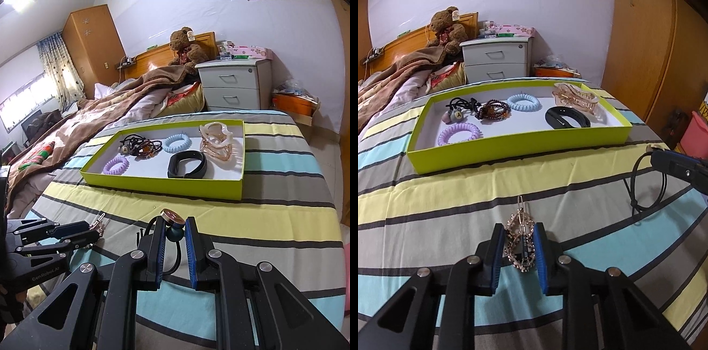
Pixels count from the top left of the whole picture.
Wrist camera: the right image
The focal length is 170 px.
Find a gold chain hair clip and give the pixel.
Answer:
(520, 242)

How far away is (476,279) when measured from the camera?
0.205 ft

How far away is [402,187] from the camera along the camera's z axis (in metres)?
0.141

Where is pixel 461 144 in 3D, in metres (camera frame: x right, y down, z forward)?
(-0.065, -0.029, 0.140)

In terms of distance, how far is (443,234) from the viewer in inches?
4.63

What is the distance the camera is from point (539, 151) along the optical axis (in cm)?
18.1

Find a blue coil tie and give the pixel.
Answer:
[523, 102]

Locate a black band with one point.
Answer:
(567,121)

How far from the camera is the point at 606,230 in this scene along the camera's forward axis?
5.24 inches

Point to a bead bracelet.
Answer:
[493,110]

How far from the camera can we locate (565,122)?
195mm

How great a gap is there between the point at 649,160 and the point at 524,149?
0.187m

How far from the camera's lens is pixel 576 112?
227 millimetres

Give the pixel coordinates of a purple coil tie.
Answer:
(460, 133)

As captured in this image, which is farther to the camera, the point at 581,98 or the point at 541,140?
the point at 581,98

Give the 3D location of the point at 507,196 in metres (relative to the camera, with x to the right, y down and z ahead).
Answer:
(-0.023, 0.019, 0.148)

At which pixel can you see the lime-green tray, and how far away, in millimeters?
(520, 151), 172 millimeters

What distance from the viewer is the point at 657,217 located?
144 millimetres

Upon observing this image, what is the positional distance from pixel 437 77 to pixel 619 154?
970mm

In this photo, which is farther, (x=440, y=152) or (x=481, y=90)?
(x=481, y=90)

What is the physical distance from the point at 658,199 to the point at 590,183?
0.307 feet

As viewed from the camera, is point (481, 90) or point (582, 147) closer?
point (582, 147)

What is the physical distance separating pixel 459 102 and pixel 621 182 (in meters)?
0.263
